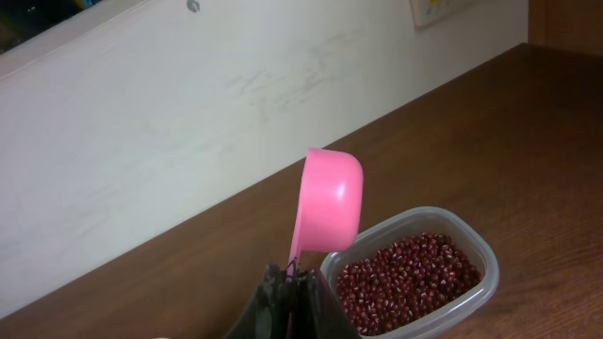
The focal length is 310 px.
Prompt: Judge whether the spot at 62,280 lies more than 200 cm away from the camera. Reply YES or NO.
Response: NO

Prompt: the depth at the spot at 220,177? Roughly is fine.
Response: 62 cm

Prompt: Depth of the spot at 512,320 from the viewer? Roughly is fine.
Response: 29 cm

